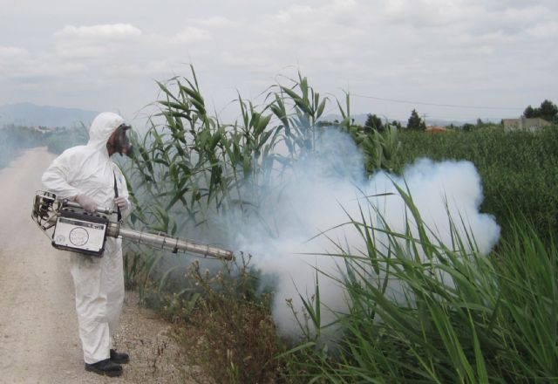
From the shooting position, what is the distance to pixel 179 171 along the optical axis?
6.46 m

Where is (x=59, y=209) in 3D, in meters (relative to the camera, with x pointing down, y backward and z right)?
(0.12, -4.66, -1.60)

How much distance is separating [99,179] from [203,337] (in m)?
1.40

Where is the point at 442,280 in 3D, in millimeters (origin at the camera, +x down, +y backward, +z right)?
(460, -3326, 849)

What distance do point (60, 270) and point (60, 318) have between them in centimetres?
188

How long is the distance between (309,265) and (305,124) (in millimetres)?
2224

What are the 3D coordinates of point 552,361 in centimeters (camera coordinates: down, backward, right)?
(75, -281, 120)

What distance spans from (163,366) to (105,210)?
50.3 inches

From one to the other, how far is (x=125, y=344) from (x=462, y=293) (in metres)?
3.37

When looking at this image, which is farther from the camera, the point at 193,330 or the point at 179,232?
the point at 179,232

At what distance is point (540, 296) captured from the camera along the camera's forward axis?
9.76 feet

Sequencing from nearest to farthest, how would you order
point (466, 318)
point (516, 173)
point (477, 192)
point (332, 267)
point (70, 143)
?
point (466, 318) → point (332, 267) → point (477, 192) → point (516, 173) → point (70, 143)

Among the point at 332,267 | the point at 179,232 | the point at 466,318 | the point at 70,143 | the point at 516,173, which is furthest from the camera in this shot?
the point at 70,143

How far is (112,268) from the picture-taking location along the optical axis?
4.89 m

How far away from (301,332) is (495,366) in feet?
5.44

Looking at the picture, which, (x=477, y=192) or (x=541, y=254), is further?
(x=477, y=192)

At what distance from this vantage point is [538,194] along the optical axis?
725cm

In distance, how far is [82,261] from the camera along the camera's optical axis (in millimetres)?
4738

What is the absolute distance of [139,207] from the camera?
6402mm

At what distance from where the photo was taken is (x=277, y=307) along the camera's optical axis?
475 centimetres

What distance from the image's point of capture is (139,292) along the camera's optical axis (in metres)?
6.52

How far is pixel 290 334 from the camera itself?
456 cm
